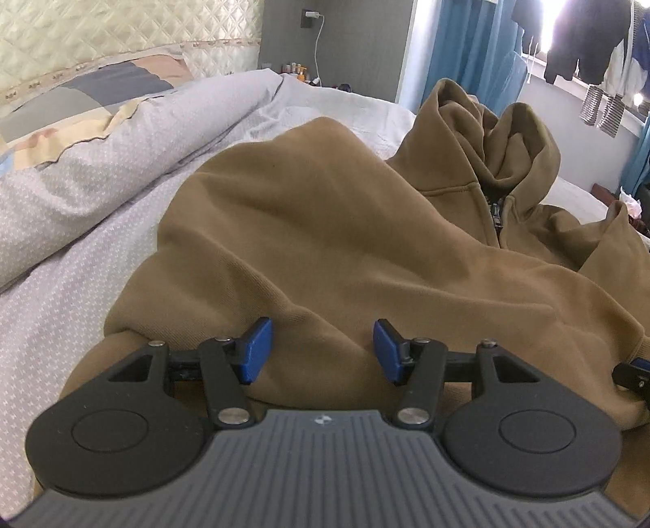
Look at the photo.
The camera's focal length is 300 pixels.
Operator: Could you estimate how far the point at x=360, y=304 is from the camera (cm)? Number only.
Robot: 15.5
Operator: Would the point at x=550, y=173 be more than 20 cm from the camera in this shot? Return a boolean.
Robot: true
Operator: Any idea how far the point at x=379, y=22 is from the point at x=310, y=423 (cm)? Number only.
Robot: 149.5
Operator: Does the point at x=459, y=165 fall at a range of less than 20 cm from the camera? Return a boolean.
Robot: false
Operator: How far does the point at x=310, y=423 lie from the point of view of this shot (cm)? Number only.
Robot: 6.1
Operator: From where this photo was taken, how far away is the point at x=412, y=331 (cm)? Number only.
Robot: 14.7
